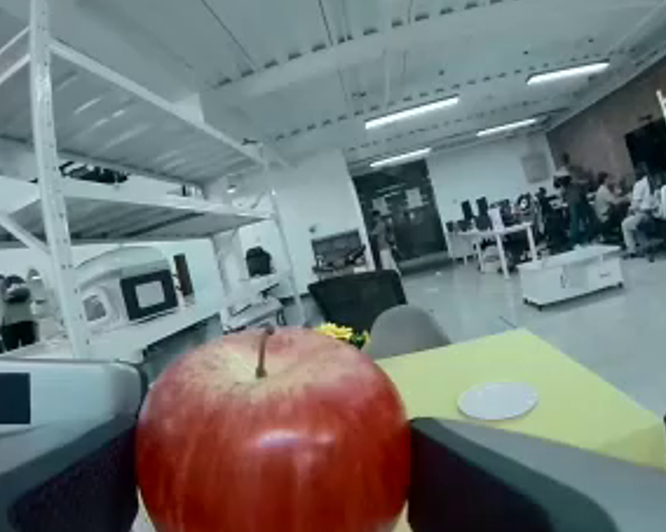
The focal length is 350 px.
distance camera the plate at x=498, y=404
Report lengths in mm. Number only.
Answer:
654
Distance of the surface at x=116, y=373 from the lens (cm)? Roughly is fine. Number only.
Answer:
12
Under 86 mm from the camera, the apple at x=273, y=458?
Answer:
yes
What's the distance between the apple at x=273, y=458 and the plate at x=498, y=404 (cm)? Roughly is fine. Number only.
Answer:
71
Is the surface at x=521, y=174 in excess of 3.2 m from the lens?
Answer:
yes
